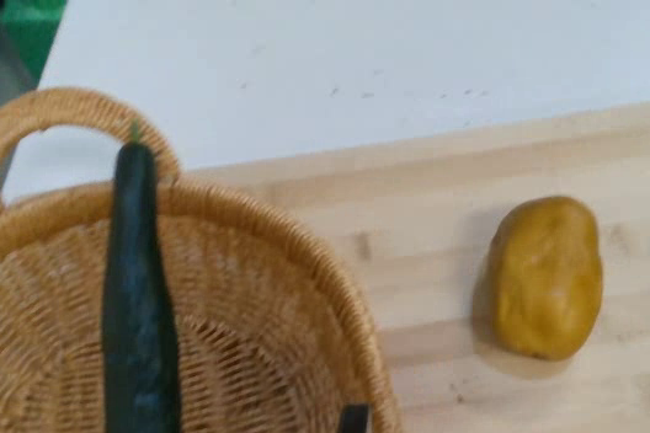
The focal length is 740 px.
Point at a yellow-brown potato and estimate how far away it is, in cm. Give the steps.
Pixel: (547, 278)
Opposite edges: (544, 197), (544, 359)
Apparent span = 359 − 197 = 162 px
Physical span ≈ 9.0 cm
Depth = focal length × physical span ÷ apparent span = 740 × 9.0 ÷ 162 = 41.1 cm
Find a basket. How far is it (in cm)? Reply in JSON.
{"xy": [271, 357], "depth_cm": 41.2}
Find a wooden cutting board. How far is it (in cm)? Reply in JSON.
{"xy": [640, 149], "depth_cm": 48.6}
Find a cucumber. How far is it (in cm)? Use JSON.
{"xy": [138, 370], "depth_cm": 33.9}
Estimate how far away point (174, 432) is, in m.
0.34
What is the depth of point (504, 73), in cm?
55.5
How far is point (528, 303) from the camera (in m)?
0.38
